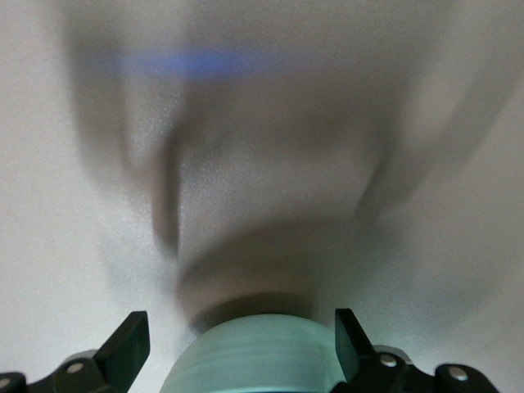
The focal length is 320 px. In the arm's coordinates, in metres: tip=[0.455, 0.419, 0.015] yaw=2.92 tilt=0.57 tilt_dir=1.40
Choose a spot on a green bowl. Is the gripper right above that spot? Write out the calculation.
Green bowl: at (257, 360)
Going straight down, the gripper lands at: (243, 313)
Error right in the image ≈ 0.007 m
Error up in the image ≈ 0.007 m (measured in the arm's xy plane; from this camera angle, the point appears below the landing spot)
Image right, in the arm's axes = (cos(yaw), sin(yaw)) = (cos(2.92), sin(2.92)) = (-0.976, 0.220)
Image up, in the arm's axes = (-sin(yaw), cos(yaw)) = (-0.220, -0.976)
Move = error right * image right + error up * image up = 0.007 * (-0.976, 0.220) + 0.007 * (-0.220, -0.976) = (-0.008, -0.005) m
Target = tip + move = (0.455, 0.419) + (-0.008, -0.005) = (0.447, 0.414) m
Length of the move = sqrt((-0.008)^2 + (-0.005)^2) = 0.009 m
Lined up (within 0.02 m)? 0.009 < 0.02, so yes
